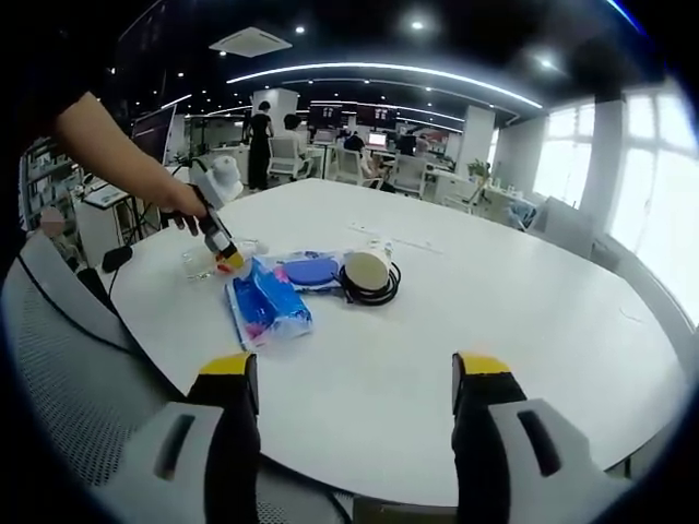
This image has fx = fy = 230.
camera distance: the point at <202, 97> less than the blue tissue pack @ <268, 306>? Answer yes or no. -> no
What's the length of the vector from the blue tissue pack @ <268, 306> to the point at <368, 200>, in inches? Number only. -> 30.7
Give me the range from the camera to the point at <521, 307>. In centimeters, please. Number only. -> 39.7
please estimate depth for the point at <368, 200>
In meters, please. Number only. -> 0.974
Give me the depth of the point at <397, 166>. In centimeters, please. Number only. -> 306.7
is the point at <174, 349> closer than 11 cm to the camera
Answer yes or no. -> no
